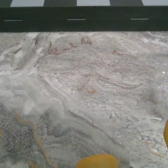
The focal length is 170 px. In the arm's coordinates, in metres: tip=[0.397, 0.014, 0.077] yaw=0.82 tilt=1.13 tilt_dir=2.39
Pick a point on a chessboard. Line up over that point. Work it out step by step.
Chessboard: pixel (85, 17)
Going straight down, the gripper lands at: (80, 152)
Error right in the image ≈ 0.006 m
Error up in the image ≈ 0.146 m
Image right, in the arm's axes = (cos(yaw), sin(yaw)) = (cos(0.82), sin(0.82)) = (0.682, 0.731)
Image up, in the arm's axes = (-sin(yaw), cos(yaw)) = (-0.731, 0.682)
Move = error right × image right + error up × image up = 0.006 × (0.682, 0.731) + 0.146 × (-0.731, 0.682) = (-0.103, 0.104) m
New position = tip + move = (0.397, 0.014) + (-0.103, 0.104) = (0.294, 0.118) m
Distance to move = √((-0.103)² + 0.104²) = 0.146 m
Lined up before moving (within 0.02 m)? 0.146 ≥ 0.02, so no
